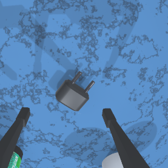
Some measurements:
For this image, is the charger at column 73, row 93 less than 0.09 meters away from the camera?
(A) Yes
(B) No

(B) No

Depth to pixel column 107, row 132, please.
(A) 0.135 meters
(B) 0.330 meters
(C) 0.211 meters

(C) 0.211 meters

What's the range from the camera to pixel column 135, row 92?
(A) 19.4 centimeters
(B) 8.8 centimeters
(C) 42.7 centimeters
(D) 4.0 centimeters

(A) 19.4 centimeters

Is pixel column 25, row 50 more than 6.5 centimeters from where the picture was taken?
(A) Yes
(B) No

(A) Yes

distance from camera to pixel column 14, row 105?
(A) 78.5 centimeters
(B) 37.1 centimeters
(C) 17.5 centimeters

(C) 17.5 centimeters

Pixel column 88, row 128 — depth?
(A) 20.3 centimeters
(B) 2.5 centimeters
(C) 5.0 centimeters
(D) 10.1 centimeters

(A) 20.3 centimeters

